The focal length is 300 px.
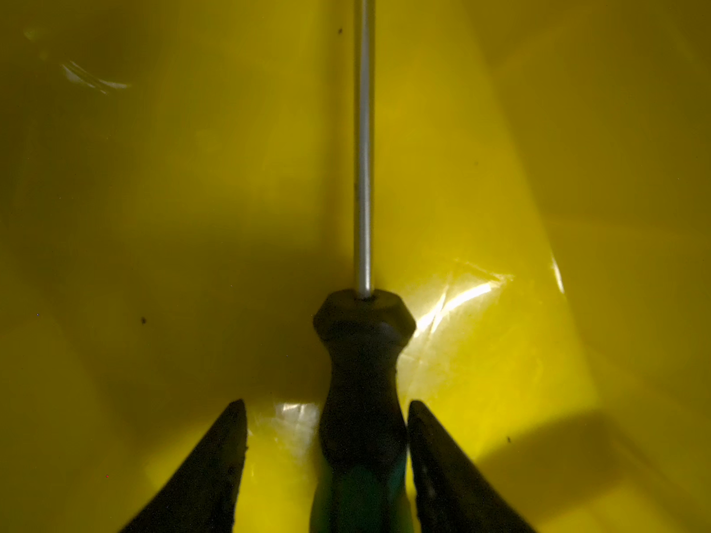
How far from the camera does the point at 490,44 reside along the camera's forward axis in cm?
8.5

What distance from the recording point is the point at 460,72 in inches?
3.65

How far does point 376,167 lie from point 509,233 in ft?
0.163

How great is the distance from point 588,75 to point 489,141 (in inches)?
1.20

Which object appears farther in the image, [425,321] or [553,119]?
[425,321]

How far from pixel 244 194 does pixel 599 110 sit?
3.71 inches

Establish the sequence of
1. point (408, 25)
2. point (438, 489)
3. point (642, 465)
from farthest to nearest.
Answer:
point (642, 465)
point (408, 25)
point (438, 489)

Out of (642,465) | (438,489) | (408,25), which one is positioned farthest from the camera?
(642,465)

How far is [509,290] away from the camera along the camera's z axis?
0.109m

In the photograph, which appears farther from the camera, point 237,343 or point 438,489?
point 237,343

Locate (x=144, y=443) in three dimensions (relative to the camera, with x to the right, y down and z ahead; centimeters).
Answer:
(-7.7, 6.0, 10.4)

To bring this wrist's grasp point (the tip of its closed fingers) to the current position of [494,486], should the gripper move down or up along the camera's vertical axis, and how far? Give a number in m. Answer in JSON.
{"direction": "down", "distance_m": 0.031}

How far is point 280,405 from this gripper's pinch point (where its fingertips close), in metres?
0.024

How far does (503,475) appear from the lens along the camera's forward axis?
0.397 ft

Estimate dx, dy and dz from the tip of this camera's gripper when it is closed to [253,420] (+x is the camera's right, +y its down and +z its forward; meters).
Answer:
(-0.029, 0.006, 0.014)

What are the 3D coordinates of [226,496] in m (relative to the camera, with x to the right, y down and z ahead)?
(-0.037, 0.061, 0.084)

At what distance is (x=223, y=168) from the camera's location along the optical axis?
0.301ft

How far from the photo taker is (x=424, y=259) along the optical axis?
10.4 cm

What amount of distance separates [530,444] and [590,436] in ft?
0.072

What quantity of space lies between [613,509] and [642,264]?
95mm

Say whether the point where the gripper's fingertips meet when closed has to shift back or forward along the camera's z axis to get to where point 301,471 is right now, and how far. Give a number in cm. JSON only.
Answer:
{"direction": "forward", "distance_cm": 2.0}

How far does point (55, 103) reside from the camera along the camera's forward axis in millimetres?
81

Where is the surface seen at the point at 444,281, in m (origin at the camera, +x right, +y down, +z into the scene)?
(0.030, 0.005, 0.106)

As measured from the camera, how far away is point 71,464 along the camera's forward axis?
82 millimetres

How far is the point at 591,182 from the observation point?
3.14 inches
